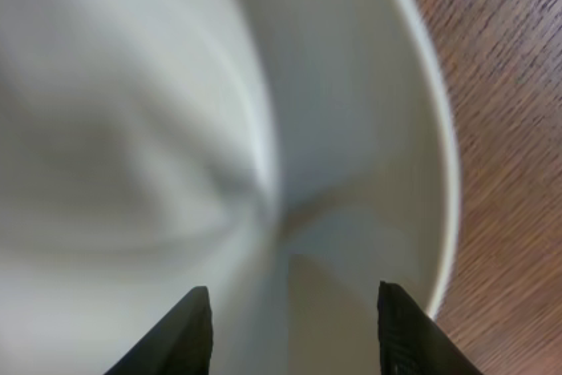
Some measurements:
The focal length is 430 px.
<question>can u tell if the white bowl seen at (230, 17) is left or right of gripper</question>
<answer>Left.</answer>
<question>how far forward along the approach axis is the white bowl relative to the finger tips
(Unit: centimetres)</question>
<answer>4.3 centimetres.</answer>
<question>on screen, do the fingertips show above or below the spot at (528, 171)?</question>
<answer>Below.</answer>
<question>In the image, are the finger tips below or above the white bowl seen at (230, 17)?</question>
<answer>Below.</answer>
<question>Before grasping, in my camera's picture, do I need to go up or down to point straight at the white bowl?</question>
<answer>Up.</answer>
